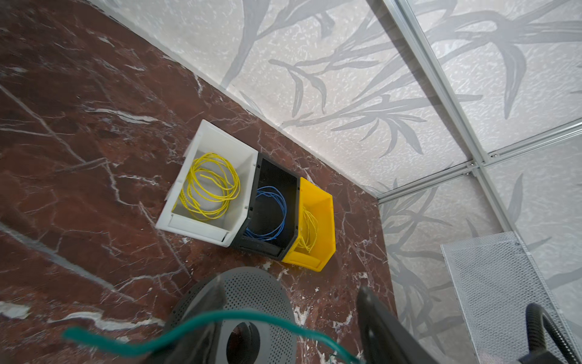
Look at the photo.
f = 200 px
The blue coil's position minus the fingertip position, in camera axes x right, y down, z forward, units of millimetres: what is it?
-59, -29, 375

